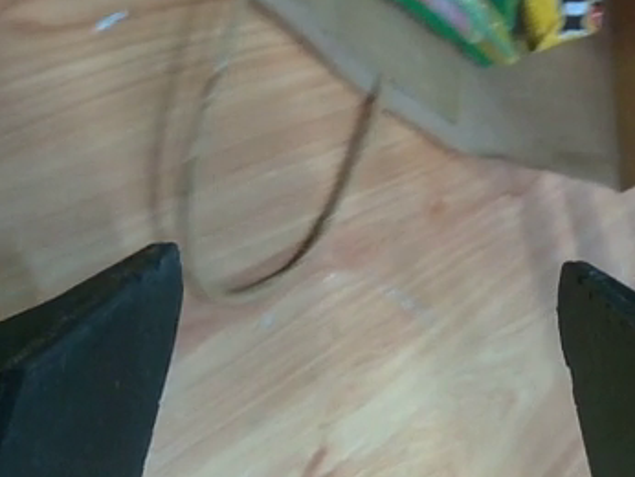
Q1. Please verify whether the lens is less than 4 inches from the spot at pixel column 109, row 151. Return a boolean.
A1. false

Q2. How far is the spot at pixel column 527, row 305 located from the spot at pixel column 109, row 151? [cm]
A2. 20.3

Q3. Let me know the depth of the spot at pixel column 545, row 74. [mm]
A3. 305

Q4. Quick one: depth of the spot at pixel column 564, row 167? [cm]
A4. 28.9

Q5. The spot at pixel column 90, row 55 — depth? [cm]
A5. 19.0

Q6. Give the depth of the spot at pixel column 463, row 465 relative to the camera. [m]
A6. 0.282

